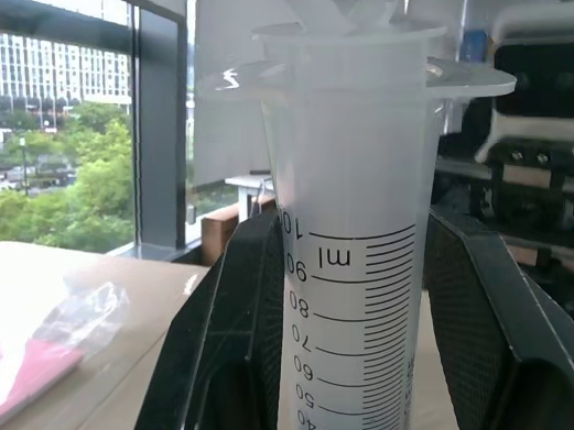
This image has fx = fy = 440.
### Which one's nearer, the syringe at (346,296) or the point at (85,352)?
The syringe at (346,296).

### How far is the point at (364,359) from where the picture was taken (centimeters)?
About 9.5 cm from the camera.

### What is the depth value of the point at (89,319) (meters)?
About 0.480 m.

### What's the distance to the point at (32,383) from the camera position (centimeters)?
37.3 cm from the camera.

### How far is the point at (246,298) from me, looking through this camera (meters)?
Roughly 0.067 m from the viewpoint.

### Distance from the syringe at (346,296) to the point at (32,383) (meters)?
The distance is about 0.383 m.

